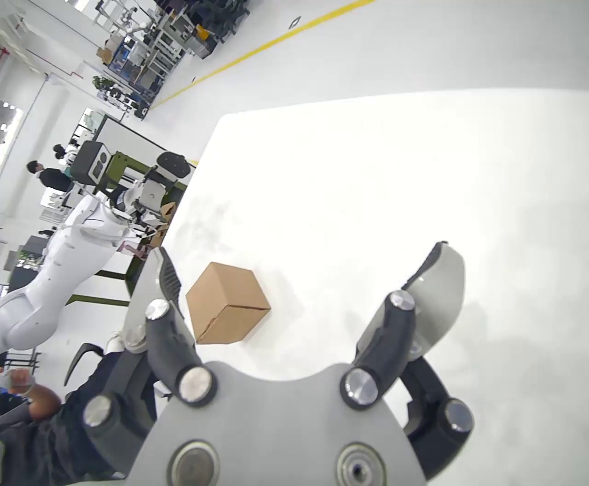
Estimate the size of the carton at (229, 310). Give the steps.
Physical size ≈ 12.6 cm
Endpoints: (219, 263), (236, 341)
Apparent size = √((236 − 219)² + (341 − 263)²) = 80 px
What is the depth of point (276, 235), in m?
0.368
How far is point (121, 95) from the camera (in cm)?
453.7
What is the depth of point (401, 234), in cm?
23.8
